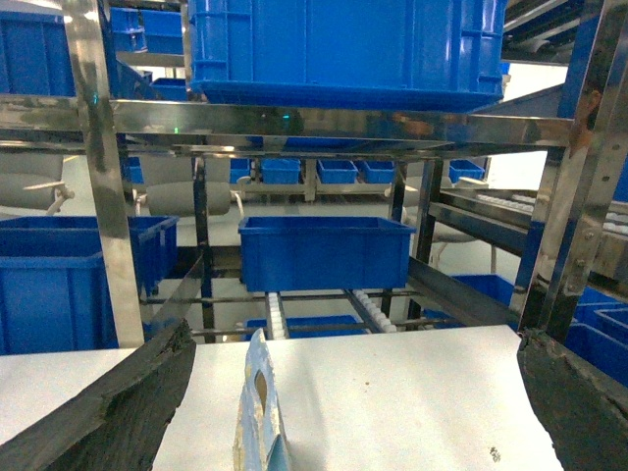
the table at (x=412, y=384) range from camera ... 55.0 centimetres
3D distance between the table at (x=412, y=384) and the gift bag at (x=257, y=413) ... 29.2 centimetres
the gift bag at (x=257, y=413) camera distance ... 32.6 centimetres
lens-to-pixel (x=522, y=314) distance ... 72.3 centimetres
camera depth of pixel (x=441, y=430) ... 47.5 centimetres
